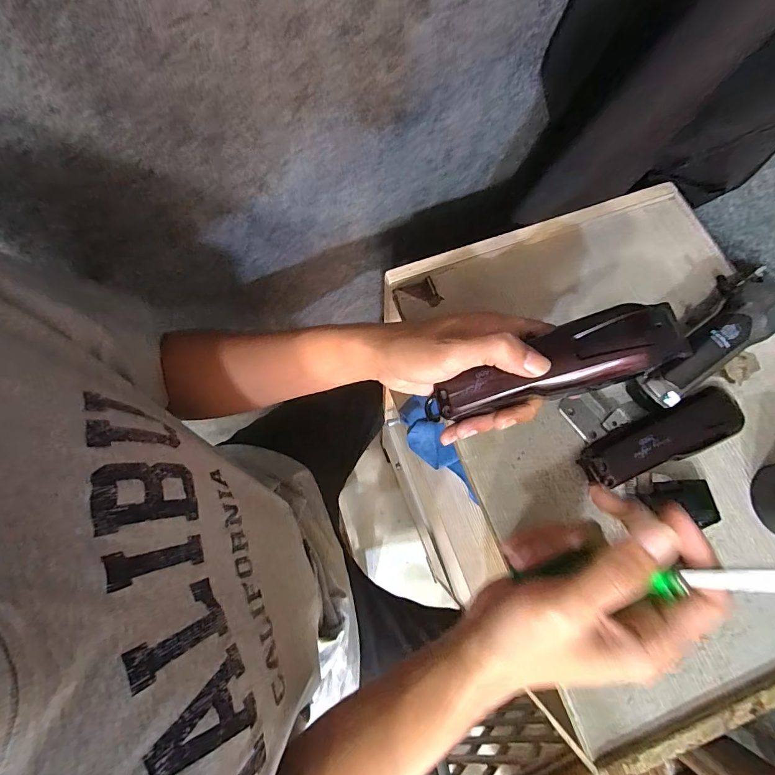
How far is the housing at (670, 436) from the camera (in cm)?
32.1
